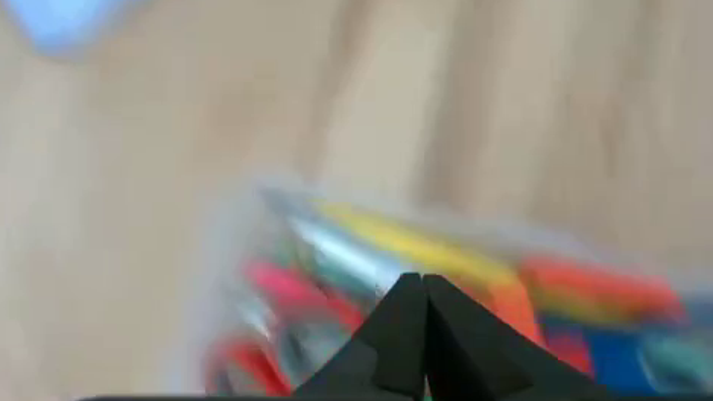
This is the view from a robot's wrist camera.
Input: Is the surface at [534, 123] less than 9 cm from the camera? Return JSON.
Output: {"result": false}
Input: Is the surface at [470, 199] less than 40 cm from the camera? Return JSON.
Output: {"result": true}
Input: Is the surface at [552, 29] less than 30 cm from the camera? Return JSON.
Output: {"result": true}
Input: Is the surface at [81, 38] less than 30 cm from the camera? Return JSON.
Output: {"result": true}
